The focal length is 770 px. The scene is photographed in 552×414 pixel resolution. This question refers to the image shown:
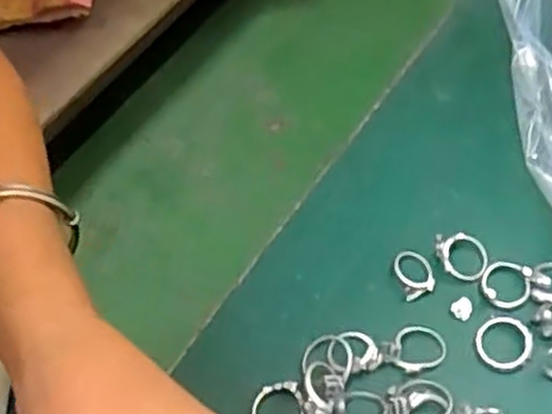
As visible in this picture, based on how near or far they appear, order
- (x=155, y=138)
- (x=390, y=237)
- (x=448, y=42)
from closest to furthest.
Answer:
(x=390, y=237) < (x=448, y=42) < (x=155, y=138)

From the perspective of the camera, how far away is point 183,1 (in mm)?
1141

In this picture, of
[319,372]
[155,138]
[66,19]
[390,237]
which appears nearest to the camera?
[319,372]

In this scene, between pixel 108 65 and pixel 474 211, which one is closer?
pixel 474 211

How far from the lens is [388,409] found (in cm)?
30.1

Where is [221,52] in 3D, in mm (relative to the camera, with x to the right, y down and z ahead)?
(-93, -263, 1316)

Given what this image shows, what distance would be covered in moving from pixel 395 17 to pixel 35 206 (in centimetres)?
112.4

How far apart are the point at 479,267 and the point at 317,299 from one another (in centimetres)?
7.3

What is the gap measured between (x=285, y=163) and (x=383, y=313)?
0.930 m

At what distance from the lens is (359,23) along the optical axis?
4.417ft

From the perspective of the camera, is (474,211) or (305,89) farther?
(305,89)

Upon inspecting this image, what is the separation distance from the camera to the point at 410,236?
34.5 centimetres

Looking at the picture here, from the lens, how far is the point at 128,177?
1.240 m

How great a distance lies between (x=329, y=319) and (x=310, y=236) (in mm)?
39

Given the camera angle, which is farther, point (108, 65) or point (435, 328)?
point (108, 65)

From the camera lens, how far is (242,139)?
127.2 cm

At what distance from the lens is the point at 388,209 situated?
351mm

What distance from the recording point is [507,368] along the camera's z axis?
0.311m

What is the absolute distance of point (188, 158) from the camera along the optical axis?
1254 mm

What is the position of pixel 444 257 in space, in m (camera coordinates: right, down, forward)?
(0.073, 0.022, 0.334)

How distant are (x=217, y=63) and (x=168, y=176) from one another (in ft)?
0.701

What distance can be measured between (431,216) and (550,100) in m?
0.073

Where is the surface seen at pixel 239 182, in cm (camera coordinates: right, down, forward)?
(-5.9, -4.0, 124.6)
